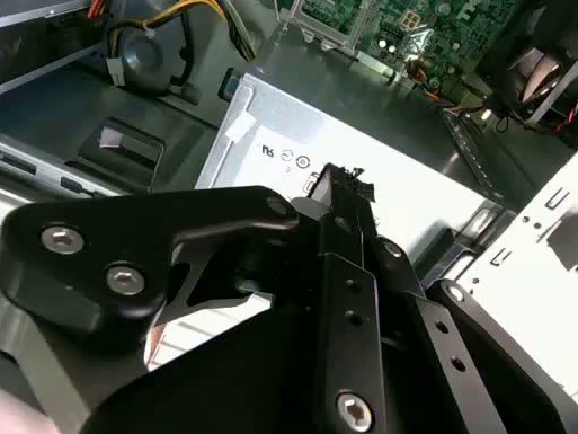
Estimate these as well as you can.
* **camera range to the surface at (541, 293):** 43 cm
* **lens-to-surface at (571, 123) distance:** 18 cm
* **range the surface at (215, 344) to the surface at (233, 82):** 29 cm
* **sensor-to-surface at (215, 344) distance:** 8 cm
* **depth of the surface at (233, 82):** 34 cm
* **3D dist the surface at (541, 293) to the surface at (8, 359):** 47 cm
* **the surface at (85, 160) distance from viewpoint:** 22 cm
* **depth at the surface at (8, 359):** 8 cm
